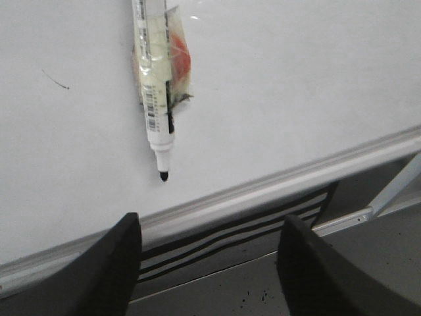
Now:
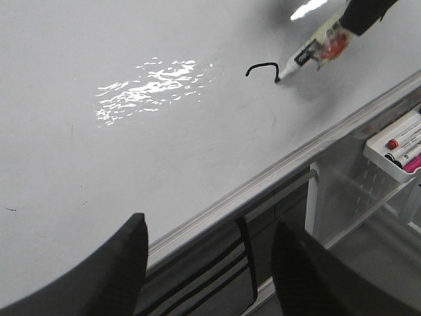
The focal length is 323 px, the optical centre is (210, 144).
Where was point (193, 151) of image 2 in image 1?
[341, 66]
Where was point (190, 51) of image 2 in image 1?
out of view
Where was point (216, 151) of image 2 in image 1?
[374, 74]
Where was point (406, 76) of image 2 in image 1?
out of view
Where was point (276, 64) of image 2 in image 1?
out of view
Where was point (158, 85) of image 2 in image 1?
out of view
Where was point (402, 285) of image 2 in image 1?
out of view
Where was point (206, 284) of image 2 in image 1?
[266, 223]
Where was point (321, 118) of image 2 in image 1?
out of view
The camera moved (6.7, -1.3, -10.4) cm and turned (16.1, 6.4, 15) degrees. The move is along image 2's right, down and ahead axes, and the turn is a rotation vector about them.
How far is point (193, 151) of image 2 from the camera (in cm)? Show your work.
Same point in image 1: (341, 66)
Lens distortion: small
With the camera's turn undone = (341, 66) rotated by (-16.1, -6.4, -15) degrees = (286, 134)
Parallax in x = 286 − 193 = 93 px
Pixels from centre = 286 − 210 = 76 px
Depth = (focal length × move right − pixels from centre × move ahead) / parallax = (323 × 6.7 − 76 × (-10.4)) / 93 = (2164.1 − (-790.4)) / 93 = 2954.5 / 93 = 31.8 cm
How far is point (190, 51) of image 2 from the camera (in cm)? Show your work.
Same point in image 1: out of view, so can't triangulate
Depth ≈ 31.1 cm
